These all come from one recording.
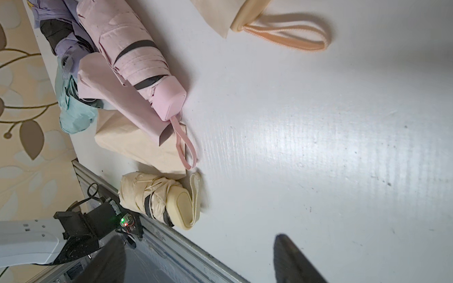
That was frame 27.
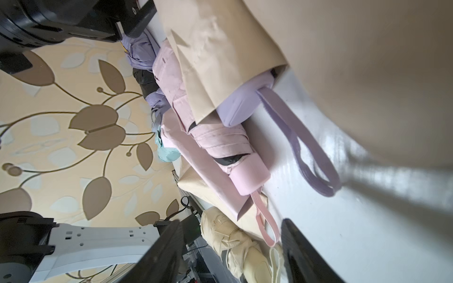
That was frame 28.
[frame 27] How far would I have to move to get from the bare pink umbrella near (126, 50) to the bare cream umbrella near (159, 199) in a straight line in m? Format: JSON {"value_m": 0.175}
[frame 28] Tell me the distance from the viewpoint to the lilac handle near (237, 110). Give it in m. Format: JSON {"value_m": 0.091}
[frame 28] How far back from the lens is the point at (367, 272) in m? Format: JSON {"value_m": 0.103}
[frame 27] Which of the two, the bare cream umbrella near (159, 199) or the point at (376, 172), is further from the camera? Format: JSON {"value": "bare cream umbrella near (159, 199)"}
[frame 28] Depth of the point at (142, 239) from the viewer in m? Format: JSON {"value_m": 0.388}
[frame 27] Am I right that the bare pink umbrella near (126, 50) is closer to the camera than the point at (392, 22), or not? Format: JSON {"value": false}
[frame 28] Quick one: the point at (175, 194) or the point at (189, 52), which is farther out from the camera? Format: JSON {"value": "point at (175, 194)"}
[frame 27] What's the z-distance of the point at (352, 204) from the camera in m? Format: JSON {"value_m": 0.185}
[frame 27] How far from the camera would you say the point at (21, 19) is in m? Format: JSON {"value_m": 0.545}
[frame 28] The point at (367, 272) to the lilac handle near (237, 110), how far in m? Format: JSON {"value_m": 0.129}
